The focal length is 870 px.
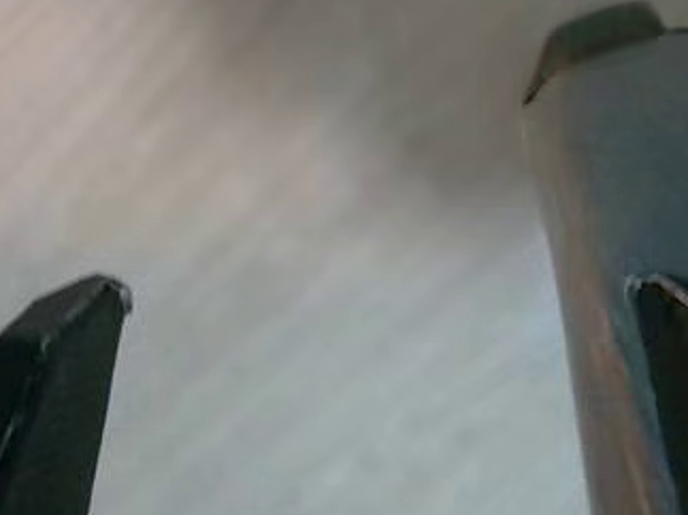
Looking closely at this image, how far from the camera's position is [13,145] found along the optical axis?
1.916 ft

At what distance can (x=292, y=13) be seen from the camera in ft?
1.737

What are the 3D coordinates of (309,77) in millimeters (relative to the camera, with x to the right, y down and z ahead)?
(-22, -113, 537)

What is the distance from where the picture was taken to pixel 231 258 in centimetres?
57.5

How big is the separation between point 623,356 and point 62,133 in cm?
51.7

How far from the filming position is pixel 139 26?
54.8 cm

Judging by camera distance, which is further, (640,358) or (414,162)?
(414,162)

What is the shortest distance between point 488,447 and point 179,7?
1.135ft

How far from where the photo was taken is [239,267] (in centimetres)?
57.5

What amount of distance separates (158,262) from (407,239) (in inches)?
6.63

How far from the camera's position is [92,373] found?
4.00 inches

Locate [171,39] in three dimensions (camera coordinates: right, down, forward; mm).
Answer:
(-111, -140, 547)

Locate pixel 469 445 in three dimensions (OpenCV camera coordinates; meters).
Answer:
(0.081, 0.121, 0.580)

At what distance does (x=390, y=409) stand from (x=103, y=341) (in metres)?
0.486

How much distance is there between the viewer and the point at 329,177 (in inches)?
21.66

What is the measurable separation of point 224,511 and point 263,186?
0.233 metres

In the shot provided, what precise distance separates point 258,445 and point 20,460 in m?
0.538

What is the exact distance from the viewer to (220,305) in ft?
1.914

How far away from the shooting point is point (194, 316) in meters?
0.588
